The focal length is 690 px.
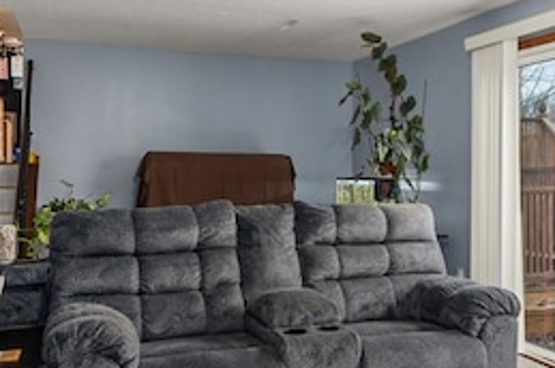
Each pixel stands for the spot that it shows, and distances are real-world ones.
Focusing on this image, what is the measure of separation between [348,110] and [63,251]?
470 cm

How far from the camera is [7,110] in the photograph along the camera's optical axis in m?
8.18

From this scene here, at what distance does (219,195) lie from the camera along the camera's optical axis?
21.6ft

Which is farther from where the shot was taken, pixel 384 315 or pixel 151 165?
pixel 151 165

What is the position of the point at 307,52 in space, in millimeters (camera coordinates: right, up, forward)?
(311, 1321, 6830)

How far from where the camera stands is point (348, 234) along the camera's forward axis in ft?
11.8

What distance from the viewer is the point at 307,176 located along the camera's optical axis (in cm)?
732

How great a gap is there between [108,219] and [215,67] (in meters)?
4.07

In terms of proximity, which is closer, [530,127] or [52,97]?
[530,127]

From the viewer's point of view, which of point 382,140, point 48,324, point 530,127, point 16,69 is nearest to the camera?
point 48,324

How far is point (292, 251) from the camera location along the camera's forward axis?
11.3 feet

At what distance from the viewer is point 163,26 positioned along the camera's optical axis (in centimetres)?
575

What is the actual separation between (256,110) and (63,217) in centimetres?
418

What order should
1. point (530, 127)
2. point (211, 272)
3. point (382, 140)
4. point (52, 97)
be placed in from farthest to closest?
point (52, 97) > point (382, 140) > point (530, 127) > point (211, 272)

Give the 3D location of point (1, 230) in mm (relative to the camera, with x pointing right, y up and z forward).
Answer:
(-1207, -200, 3114)

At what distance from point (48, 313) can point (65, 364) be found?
634mm

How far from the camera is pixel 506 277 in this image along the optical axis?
454cm

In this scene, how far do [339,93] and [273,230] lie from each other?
13.6 feet

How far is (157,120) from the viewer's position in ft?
22.6

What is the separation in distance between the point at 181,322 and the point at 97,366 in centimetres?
61

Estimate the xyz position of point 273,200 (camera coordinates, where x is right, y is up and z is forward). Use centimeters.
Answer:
(-3, -15, 676)

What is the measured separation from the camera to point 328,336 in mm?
2915

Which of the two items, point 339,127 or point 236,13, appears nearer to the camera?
point 236,13
